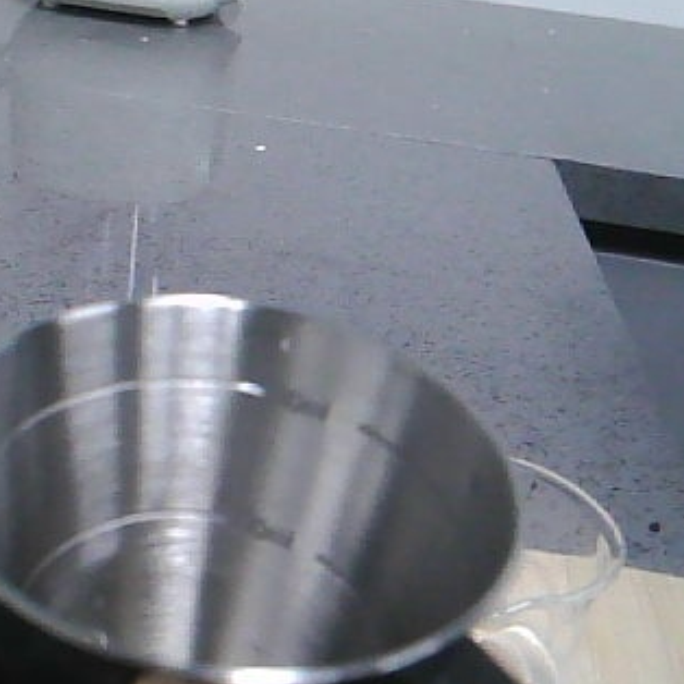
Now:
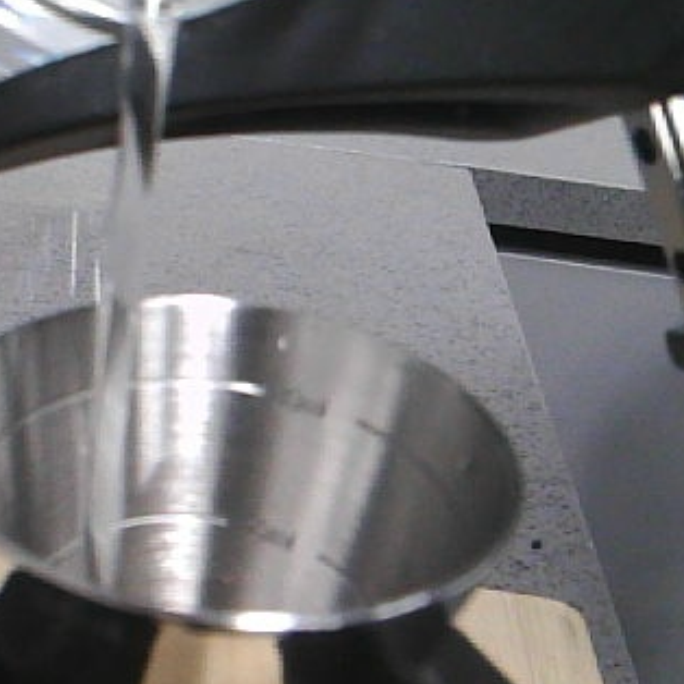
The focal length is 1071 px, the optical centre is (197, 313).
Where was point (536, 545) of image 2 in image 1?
[655, 528]
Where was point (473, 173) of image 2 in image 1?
[557, 164]
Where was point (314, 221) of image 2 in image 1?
[396, 205]
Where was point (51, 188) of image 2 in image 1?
[127, 166]
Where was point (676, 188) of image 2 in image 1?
moved
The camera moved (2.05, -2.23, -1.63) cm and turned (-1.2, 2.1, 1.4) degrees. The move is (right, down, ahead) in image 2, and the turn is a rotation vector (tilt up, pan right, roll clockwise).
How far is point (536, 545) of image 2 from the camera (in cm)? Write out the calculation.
In image 1: (655, 528)
Lens distortion: small
Without the rotation = (655, 528) rotated by (1.2, -2.1, -1.4) degrees = (612, 491)
Disparity in x = 612 − 536 = 76 px
Pixels from centre = 612 − 197 = 415 px
Depth = (focal length × move right − pixels from centre × move ahead) / disparity = (1071 × 2.05 − 415 × (-1.63)) / 76 = (2195.55 − (-676.45)) / 76 = 2872 / 76 = 37.8 cm
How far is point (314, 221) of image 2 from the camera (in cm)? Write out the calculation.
In image 1: (396, 205)
Lens distortion: small
Without the rotation = (396, 205) rotated by (1.2, -2.1, -1.4) degrees = (353, 179)
Disparity in y = 179 − 221 = -42 px
Pixels from centre = 179 − 313 = -134 px
Depth = (focal length × move down − pixels from centre × move ahead) / disparity = (1071 × (-2.23) − (-134) × (-1.63)) / (-42) = (-2388.33 − 218.42) / (-42) = -2606.75 / (-42) = 62.1 cm
